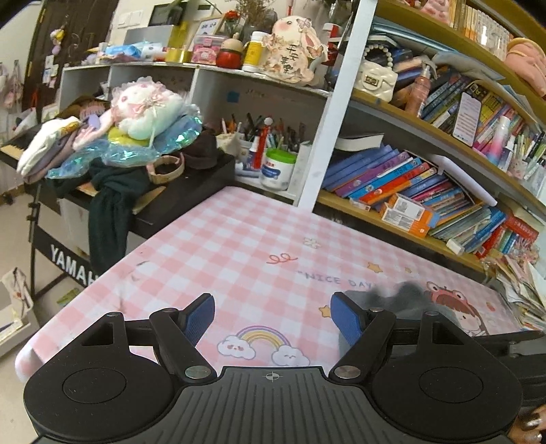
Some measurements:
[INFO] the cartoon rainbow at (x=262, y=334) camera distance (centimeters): 28.2
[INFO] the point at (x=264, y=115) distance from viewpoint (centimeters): 82.7
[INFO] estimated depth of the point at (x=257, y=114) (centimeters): 83.0
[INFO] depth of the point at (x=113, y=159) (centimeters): 36.1
